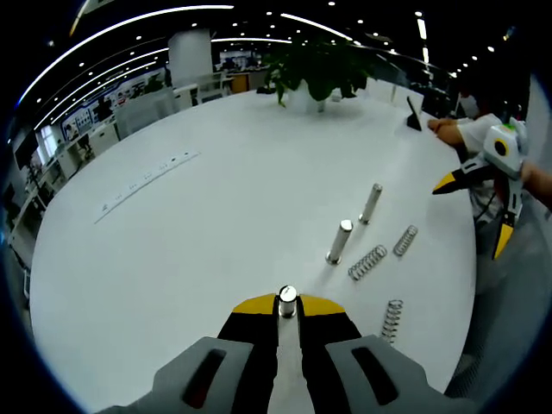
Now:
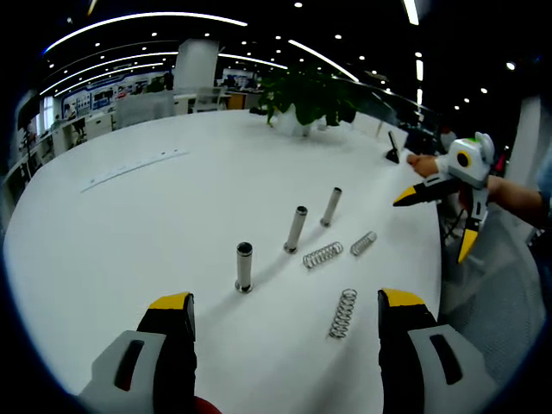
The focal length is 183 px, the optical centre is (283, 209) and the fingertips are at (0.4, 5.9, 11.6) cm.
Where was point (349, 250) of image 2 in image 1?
[392, 251]
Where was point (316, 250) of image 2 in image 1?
[361, 259]
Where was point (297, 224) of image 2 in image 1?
[341, 239]
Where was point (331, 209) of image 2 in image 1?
[370, 207]
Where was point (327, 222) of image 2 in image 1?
[366, 219]
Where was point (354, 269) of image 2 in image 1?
[398, 273]
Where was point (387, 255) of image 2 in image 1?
[429, 250]
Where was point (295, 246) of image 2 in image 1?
[338, 257]
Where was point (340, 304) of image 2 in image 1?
[387, 316]
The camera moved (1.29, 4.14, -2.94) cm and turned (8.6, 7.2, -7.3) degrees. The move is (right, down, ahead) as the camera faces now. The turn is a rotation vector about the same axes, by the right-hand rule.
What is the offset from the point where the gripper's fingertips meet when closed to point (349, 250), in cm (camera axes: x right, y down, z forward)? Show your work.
Same point in image 1: (392, 251)
Lens distortion: too large to triangulate
Depth by eye ≈ 22.8 cm
Right of the camera ≈ 8.8 cm
Down from the camera ≈ 5.4 cm
From the fingertips = (right, down, depth) - fingertips = (8.8, 5.4, 22.8) - (0.4, 5.9, 11.6) = (8.4, -0.5, 11.2) cm
Between the fingers? no
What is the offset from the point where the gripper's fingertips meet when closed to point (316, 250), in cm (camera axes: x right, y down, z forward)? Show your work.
Same point in image 1: (361, 259)
Lens distortion: too large to triangulate
Depth by eye ≈ 20.7 cm
Right of the camera ≈ 3.9 cm
Down from the camera ≈ 4.8 cm
From the fingertips = (right, down, depth) - fingertips = (3.9, 4.8, 20.7) - (0.4, 5.9, 11.6) = (3.5, -1.1, 9.1) cm
Between the fingers? no
